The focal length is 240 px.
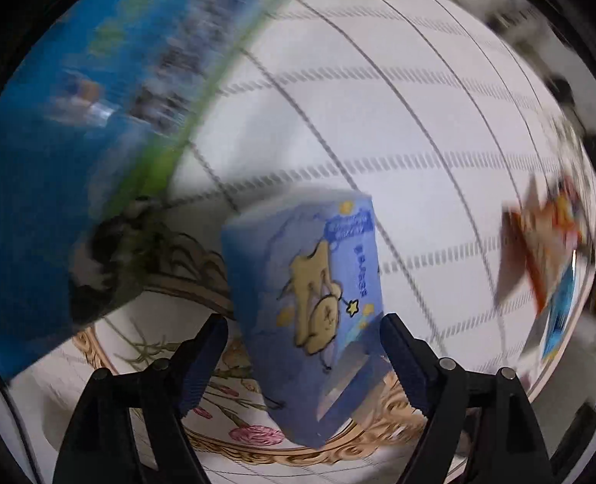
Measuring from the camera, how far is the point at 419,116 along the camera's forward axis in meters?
0.117

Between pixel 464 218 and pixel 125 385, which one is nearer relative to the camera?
pixel 125 385

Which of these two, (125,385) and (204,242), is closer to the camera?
(125,385)

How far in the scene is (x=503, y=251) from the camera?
0.128 meters

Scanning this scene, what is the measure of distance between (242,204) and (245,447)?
0.723ft

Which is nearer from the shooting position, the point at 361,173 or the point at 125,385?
the point at 125,385

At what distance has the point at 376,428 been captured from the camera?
0.498 feet

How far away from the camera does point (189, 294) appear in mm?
132

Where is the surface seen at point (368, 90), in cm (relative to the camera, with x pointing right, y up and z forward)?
(4.1, 9.2, 11.5)

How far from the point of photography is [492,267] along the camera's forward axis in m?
0.130

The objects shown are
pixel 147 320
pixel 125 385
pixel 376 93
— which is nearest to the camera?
pixel 125 385

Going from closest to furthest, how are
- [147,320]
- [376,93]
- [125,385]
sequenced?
[125,385] → [376,93] → [147,320]

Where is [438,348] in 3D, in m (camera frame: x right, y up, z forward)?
(0.105, -0.079, 0.139)

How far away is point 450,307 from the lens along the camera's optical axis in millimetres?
134

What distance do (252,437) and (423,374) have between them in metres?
0.179

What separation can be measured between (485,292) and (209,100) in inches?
9.06

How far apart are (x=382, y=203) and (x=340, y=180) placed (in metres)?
0.027

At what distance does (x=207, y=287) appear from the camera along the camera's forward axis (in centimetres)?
13.2

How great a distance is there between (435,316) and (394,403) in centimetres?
8.4

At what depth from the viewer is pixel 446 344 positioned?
0.456ft

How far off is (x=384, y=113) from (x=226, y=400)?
228 mm

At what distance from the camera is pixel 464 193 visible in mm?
123

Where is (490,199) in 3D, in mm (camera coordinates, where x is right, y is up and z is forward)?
(136, 32, 123)
